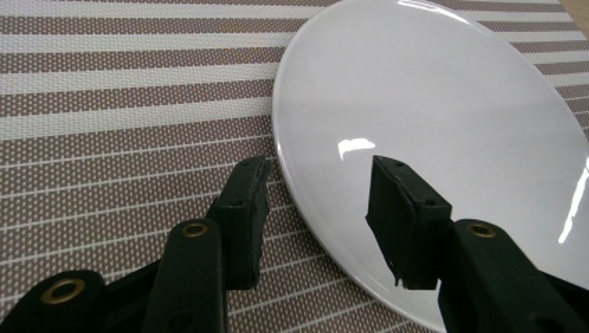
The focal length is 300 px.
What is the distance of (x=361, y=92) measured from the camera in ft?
0.578

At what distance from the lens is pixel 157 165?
13.5 centimetres

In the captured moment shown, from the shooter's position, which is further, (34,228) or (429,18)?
(429,18)

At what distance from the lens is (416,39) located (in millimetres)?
199

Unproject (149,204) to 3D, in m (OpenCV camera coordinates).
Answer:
(-0.062, 0.016, 0.129)

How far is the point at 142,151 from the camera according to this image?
0.136 meters

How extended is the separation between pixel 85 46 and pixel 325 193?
0.455ft

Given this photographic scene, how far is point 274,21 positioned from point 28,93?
131 millimetres

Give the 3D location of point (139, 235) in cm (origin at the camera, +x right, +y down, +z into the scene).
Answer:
(-6.4, 2.8, 12.3)

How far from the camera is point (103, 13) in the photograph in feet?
0.517

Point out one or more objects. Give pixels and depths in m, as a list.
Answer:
- mat (125, 139): 0.136 m

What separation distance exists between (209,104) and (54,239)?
8.6cm

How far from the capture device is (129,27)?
6.24 inches

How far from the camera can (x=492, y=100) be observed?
0.649ft

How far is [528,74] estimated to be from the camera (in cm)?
20.5

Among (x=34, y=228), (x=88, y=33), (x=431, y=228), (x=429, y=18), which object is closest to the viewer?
(x=431, y=228)

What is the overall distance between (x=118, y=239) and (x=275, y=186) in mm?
68

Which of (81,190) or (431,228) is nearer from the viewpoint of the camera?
(431,228)
